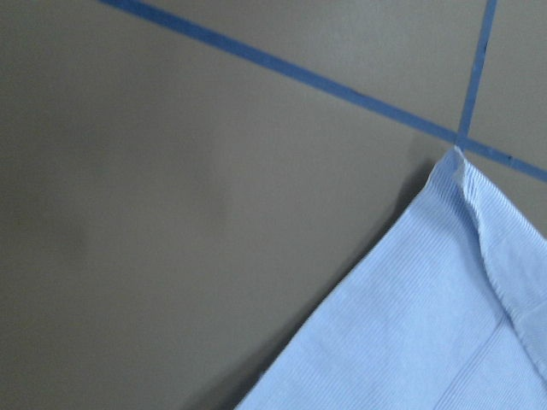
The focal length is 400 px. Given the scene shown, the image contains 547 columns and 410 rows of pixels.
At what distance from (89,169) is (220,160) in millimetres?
77

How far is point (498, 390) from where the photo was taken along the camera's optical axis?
0.31 m

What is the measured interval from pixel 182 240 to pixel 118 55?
0.12 m

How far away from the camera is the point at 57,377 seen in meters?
0.23

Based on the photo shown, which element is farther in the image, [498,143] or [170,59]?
[498,143]

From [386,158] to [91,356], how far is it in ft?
0.76

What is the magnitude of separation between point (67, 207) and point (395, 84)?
0.24 m

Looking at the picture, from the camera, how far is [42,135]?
22.3 centimetres

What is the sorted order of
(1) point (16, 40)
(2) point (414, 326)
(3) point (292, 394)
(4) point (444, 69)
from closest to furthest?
1. (1) point (16, 40)
2. (3) point (292, 394)
3. (2) point (414, 326)
4. (4) point (444, 69)

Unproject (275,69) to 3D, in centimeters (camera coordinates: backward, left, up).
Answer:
(-26.3, -0.1, 9.1)

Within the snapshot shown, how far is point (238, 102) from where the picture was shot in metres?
0.26

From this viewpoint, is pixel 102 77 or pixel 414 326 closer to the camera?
pixel 102 77

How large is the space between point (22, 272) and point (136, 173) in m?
0.08

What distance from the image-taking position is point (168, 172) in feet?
0.80

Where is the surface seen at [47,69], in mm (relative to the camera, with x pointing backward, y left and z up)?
(-224, 128, 78)

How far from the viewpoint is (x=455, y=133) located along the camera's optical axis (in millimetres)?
310

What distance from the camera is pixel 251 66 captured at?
0.26 metres

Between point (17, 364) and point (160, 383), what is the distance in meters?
0.08

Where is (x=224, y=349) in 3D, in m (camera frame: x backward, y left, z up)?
(-0.255, 0.032, -0.091)

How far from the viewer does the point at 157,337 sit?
0.797 ft

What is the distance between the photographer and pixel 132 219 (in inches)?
9.39

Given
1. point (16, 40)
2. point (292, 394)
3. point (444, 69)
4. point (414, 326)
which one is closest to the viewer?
point (16, 40)

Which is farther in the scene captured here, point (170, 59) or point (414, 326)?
point (414, 326)
